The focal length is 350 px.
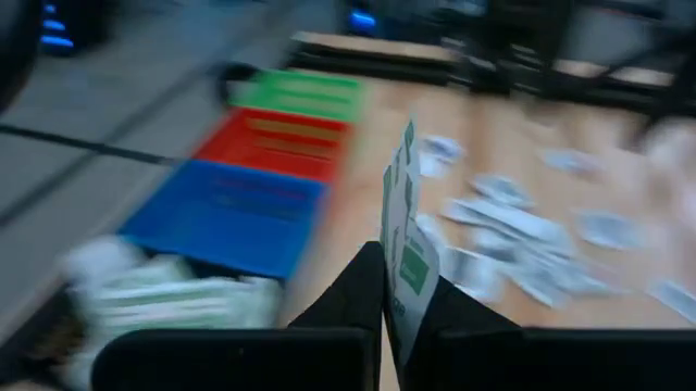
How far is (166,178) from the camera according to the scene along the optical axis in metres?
0.339

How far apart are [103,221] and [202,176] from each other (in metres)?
1.474

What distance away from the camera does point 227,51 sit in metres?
2.885

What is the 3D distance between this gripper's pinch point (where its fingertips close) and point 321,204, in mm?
226

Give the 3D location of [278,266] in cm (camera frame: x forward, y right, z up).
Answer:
(33.6, -6.8, -6.5)

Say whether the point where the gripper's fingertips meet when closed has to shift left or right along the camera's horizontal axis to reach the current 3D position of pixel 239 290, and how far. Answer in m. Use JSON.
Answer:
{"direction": "left", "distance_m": 0.094}

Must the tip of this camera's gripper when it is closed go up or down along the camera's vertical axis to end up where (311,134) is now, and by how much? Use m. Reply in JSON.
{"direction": "up", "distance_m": 0.100}

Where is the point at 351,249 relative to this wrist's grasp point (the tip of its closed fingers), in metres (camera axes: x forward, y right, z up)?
(0.248, -0.009, -0.032)

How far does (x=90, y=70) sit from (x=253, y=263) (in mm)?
3125

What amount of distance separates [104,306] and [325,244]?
19.0 centimetres

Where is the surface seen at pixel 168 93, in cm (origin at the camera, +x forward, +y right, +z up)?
(235.7, -122.7, 70.7)

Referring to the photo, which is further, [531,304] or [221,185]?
[221,185]

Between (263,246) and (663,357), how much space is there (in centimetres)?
34.1

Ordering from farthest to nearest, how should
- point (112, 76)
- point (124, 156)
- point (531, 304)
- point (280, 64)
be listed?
point (112, 76) > point (124, 156) > point (280, 64) > point (531, 304)

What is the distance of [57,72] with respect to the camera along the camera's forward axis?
8.479ft

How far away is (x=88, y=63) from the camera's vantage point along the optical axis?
270.3cm

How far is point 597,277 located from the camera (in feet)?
1.083

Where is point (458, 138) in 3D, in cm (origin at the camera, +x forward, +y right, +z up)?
(50.3, 15.5, 8.6)

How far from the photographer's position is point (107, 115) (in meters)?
2.154

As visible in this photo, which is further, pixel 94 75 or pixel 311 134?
pixel 94 75

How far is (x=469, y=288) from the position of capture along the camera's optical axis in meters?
0.323

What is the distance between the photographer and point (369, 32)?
2.237m

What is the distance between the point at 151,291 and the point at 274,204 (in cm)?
14.6

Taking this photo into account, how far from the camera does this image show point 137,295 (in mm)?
255

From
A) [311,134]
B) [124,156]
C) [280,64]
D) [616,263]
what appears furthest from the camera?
[124,156]

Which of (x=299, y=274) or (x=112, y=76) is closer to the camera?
(x=299, y=274)

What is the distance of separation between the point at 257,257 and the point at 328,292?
0.943 ft
